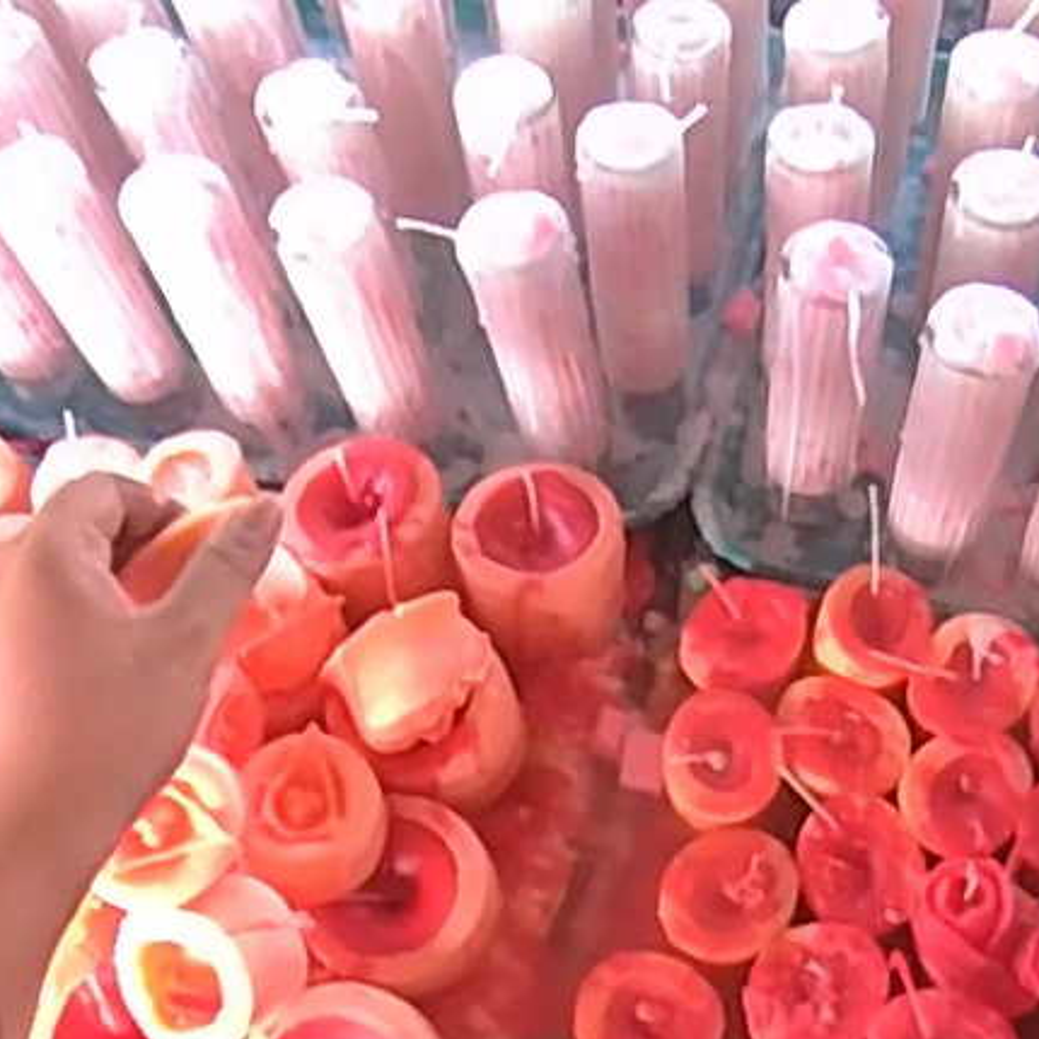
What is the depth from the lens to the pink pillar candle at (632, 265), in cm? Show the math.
Edges: (643, 101), (622, 394)
Real size across the line of sight ~ 12.5 cm
Apparent size = sqrt((643 - 622)**2 + (394 - 101)**2) = 294 px
Focal length ~ 1430 px
Distance from the camera = focal length * real size / apparent size = 1430 * 12.5 / 294 = 60.8 cm
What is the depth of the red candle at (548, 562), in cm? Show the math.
Edges: (538, 461), (538, 662)
Real size across the line of sight ~ 8.4 cm
Apparent size = 662 - 461 = 201 px
Distance from the camera = focal length * real size / apparent size = 1430 * 8.4 / 201 = 59.8 cm
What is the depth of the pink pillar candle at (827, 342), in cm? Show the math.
Edges: (843, 220), (792, 495)
Real size across the line of sight ~ 11.4 cm
Apparent size = sqrt((843 - 792)**2 + (495 - 220)**2) = 280 px
Distance from the camera = focal length * real size / apparent size = 1430 * 11.4 / 280 = 58.2 cm
